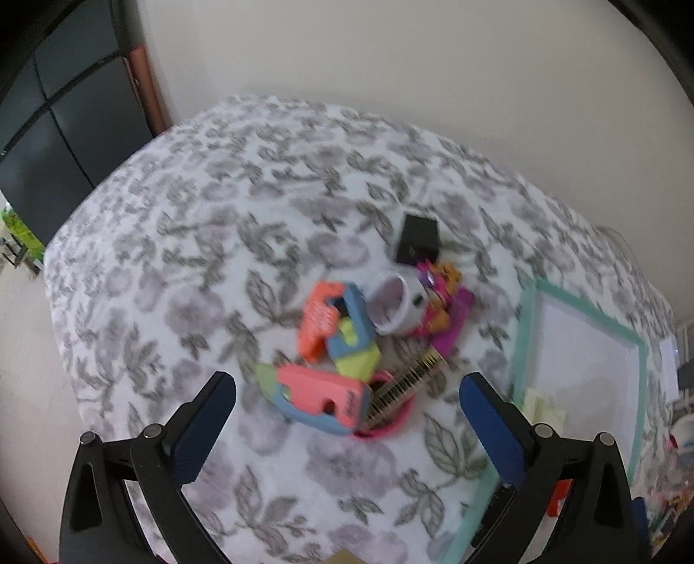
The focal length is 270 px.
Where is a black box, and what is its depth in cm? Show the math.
Position in the image: (417, 241)
Edges: (399, 238), (440, 246)
Span in the image = sqrt((440 - 399)^2 + (246 - 238)^2) = 42 px
Physical span ≈ 4.1 cm
Depth = focal length * physical span / span in the image = 270 * 4.1 / 42 = 26.4 cm
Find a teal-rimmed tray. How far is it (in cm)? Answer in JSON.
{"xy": [527, 329], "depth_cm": 20.6}
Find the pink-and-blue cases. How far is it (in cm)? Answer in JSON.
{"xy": [323, 401], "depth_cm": 17.0}
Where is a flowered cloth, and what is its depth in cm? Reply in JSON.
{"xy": [173, 269], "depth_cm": 27.0}
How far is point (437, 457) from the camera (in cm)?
18.1
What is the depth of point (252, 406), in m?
0.20
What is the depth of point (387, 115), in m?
0.45
